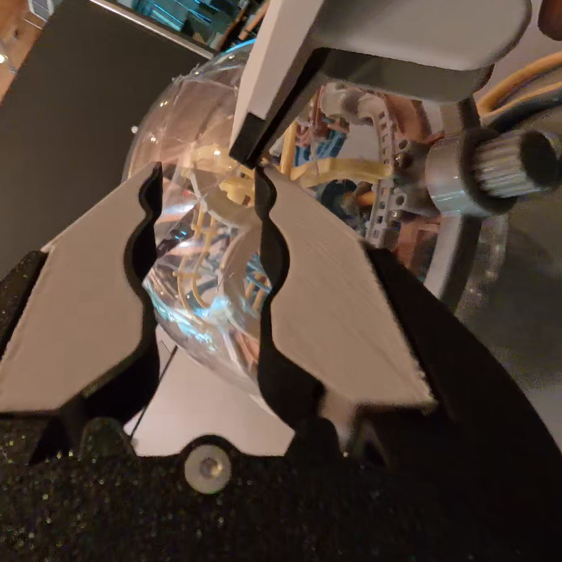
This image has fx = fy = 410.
Please identify which of pixel x=228, y=36 and the ribbed metal knob at x=507, y=168 is nearest the camera.
ribbed metal knob at x=507, y=168
Tell me the distance from the viewpoint to pixel x=200, y=44. Measure in millimeters. Digits only.
512
What distance is pixel x=16, y=298 from the camera at, in millimeters? Digits only.
75
From this vantage point, how far off is pixel x=114, y=381, in millimeters? Digits only.
67
Depth of pixel x=294, y=108 from the viewer, in millimeters? Digits only.
131
